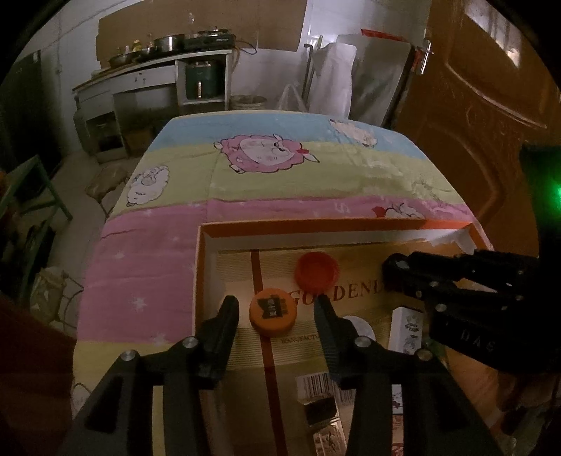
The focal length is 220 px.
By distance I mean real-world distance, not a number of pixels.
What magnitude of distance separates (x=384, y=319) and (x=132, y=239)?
218 mm

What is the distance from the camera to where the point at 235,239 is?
5.97 inches

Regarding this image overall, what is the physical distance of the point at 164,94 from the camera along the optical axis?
115.2 cm

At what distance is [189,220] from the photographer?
0.18 metres

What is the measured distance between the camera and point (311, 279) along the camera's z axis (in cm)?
14.7

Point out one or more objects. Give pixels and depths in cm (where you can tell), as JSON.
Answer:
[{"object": "shallow orange-rimmed box", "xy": [316, 225], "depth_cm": 15.3}, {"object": "clear cap", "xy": [358, 326]}, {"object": "red cap", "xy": [317, 270], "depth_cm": 15.1}, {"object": "quilt", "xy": [281, 175], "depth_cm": 23.2}, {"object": "barcoded packet", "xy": [316, 386], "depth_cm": 10.8}, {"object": "orange cap", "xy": [272, 312], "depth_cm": 12.4}]

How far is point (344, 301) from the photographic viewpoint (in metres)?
0.15

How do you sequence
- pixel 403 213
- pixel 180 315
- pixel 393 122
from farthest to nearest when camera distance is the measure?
1. pixel 393 122
2. pixel 403 213
3. pixel 180 315

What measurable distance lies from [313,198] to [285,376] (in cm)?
16.4

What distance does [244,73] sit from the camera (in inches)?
50.82

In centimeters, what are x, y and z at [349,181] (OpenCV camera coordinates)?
(8.5, -7.5, 23.9)

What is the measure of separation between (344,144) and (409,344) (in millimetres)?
293

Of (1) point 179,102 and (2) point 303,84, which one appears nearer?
(1) point 179,102

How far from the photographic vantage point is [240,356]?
11.7 cm

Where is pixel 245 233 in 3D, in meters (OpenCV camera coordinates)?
(-0.022, -0.008, 0.148)

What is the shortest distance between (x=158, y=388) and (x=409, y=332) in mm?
170

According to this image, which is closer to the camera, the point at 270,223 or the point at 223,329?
the point at 223,329

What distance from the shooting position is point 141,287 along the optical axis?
0.445 feet
